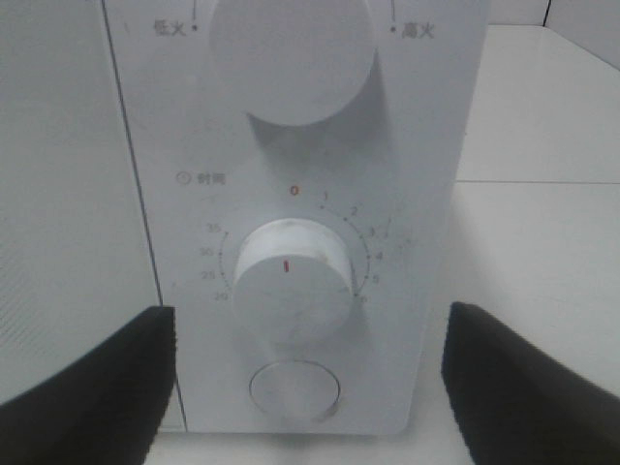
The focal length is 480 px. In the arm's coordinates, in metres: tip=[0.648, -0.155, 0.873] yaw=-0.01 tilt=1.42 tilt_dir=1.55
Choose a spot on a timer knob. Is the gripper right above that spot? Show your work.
Timer knob: pixel (290, 291)
Going straight down, the gripper lands: below the image
Error right in the image ≈ -0.005 m
Error up in the image ≈ 0.028 m
Image right, in the arm's axes = (cos(yaw), sin(yaw)) = (cos(-0.01), sin(-0.01)) = (1.000, -0.010)
Image up, in the arm's axes = (-sin(yaw), cos(yaw)) = (0.010, 1.000)
Move = error right · image right + error up · image up = -0.005 · (1.000, -0.010) + 0.028 · (0.010, 1.000) = (-0.005, 0.028) m
Goal = tip + move = (0.648, -0.155) + (-0.005, 0.028) = (0.643, -0.127) m
Length of the move = √((-0.005)² + 0.028²) = 0.028 m
Lined up (within 0.02 m)? 0.028 ≥ 0.02, so no
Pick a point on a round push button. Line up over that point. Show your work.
Round push button: pixel (295, 389)
Going straight down, the gripper lands: below the image
Error right in the image ≈ -0.001 m
Error up in the image ≈ 0.045 m
Image right, in the arm's axes = (cos(yaw), sin(yaw)) = (cos(-0.01), sin(-0.01)) = (1.000, -0.010)
Image up, in the arm's axes = (-sin(yaw), cos(yaw)) = (0.010, 1.000)
Move = error right · image right + error up · image up = -0.001 · (1.000, -0.010) + 0.045 · (0.010, 1.000) = (-0.001, 0.045) m
Goal = tip + move = (0.648, -0.155) + (-0.001, 0.045) = (0.647, -0.110) m
Length of the move = √((-0.001)² + 0.045²) = 0.045 m
Lined up before moving (within 0.02 m)? 0.045 ≥ 0.02, so no
